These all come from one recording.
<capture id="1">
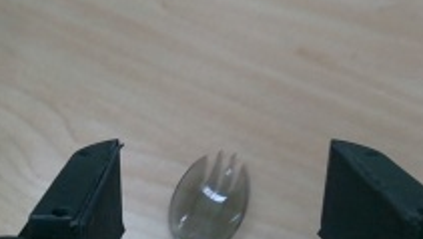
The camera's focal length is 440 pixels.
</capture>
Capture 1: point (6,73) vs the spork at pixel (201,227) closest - the spork at pixel (201,227)
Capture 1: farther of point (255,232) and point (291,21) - point (291,21)
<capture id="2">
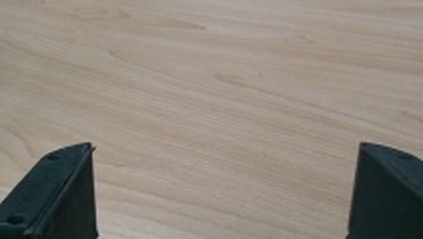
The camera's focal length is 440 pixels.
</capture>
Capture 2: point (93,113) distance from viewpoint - 28.1 cm
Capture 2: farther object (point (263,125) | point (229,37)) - point (229,37)
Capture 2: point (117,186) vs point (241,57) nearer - point (117,186)
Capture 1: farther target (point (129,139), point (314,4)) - point (314,4)
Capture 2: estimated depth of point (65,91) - 30.1 cm
